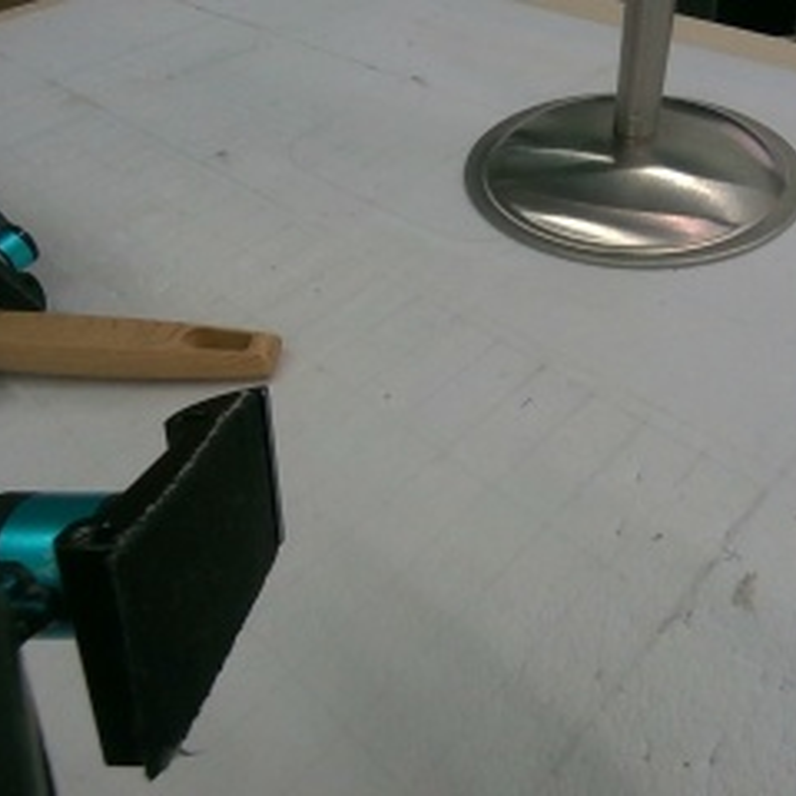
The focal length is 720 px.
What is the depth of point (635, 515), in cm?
19.6
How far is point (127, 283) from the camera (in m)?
0.284
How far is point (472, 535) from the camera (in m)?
0.195
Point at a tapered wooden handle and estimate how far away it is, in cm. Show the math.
Position in the image: (51, 343)
Edges: (101, 377), (105, 318)
Size in pixels = √((105 - 101)² + (377 - 318)²) = 59 px
True size ≈ 2.0 cm
Distance from the camera = focal length · true size / size in pixels = 720 · 2.0 / 59 = 24.4 cm
